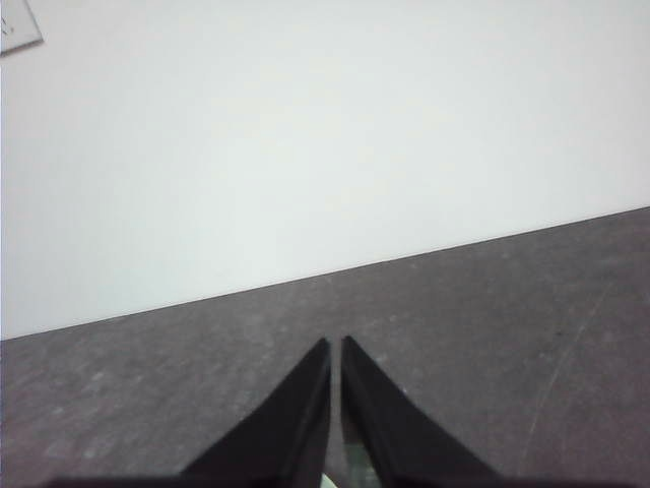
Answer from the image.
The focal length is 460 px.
Operator: is point x=528, y=391 further away than 57 centimetres from cam
Yes or no?
Robot: no
Operator: Calculate the distance from point x=271, y=473 to point x=570, y=232.
Robot: 72.8 centimetres
Operator: distance camera point x=75, y=437
Robot: 52.1 centimetres
Operator: Tell me the distance between the camera and point x=472, y=193.
Robot: 71.9 centimetres
Operator: Find the real distance, not the image one, between point x=472, y=193 and point x=75, y=437.
Robot: 62.4 centimetres
Operator: Distance from camera: which is greater, point x=224, y=272 or point x=568, y=423?
Robot: point x=224, y=272
Operator: Looking at this photo, what's the depth of point x=271, y=473?
Robot: 6.7 centimetres
